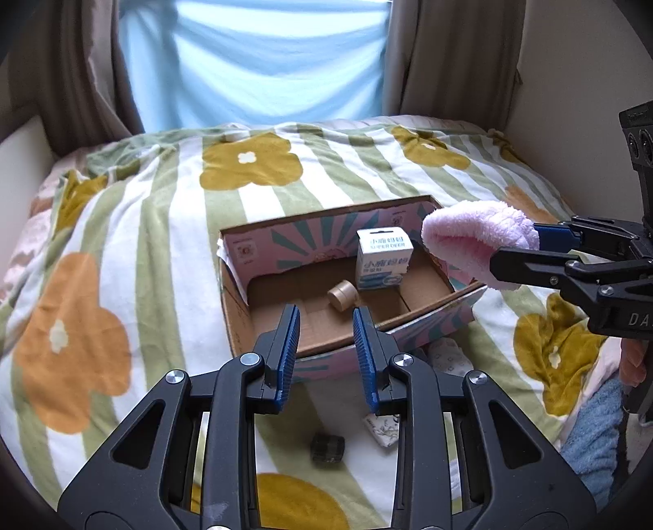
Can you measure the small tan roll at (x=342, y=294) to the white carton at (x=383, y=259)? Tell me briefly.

Approximately 0.070 m.

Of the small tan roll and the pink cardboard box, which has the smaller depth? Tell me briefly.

Going with the pink cardboard box.

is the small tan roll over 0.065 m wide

No.

